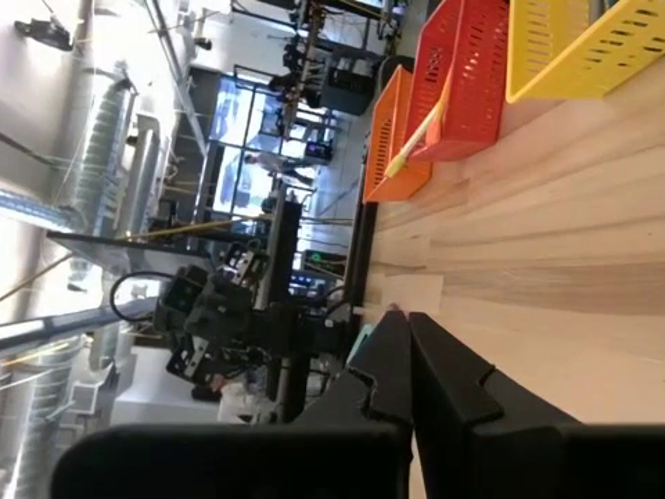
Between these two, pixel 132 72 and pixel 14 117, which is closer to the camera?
pixel 14 117

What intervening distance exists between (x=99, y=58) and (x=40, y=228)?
1152 millimetres

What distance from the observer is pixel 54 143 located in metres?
2.866

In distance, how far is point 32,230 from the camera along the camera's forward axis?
280.4cm

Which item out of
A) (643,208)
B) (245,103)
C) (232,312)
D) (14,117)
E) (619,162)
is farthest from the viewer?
(245,103)

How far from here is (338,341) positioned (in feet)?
2.462

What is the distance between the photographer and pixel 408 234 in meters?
0.591

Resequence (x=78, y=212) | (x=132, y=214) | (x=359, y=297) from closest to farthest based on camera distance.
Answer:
(x=359, y=297) < (x=78, y=212) < (x=132, y=214)

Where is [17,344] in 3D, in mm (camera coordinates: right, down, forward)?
(-1624, 493, 2445)

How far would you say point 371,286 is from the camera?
2.357 feet

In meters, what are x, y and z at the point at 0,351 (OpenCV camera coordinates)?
(-1.637, 0.506, 2.346)

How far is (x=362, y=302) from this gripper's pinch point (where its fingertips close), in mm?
654

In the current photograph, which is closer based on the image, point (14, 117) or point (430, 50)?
point (430, 50)

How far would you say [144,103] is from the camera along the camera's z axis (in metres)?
3.390

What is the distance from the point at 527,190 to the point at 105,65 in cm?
340.2

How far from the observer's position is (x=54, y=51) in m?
2.773

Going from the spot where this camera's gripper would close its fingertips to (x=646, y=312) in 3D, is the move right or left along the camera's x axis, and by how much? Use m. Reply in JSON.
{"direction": "right", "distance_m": 0.134}

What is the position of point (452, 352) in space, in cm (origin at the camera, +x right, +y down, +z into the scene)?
(2.2, 1.9, 8.0)

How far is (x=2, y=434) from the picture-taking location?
9.275 feet

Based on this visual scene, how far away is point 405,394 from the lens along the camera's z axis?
0.215 feet

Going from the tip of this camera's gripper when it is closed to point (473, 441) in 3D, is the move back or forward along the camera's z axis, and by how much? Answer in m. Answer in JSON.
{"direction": "back", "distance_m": 0.049}

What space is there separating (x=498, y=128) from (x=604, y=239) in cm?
18.0

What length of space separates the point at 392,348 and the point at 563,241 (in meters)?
0.241

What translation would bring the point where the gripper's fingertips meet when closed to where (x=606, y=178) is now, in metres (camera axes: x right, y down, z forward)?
(0.141, -0.061, 0.142)

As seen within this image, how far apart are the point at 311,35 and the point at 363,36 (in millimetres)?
317

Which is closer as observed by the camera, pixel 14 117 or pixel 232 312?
pixel 232 312

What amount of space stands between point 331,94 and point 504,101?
2585 mm
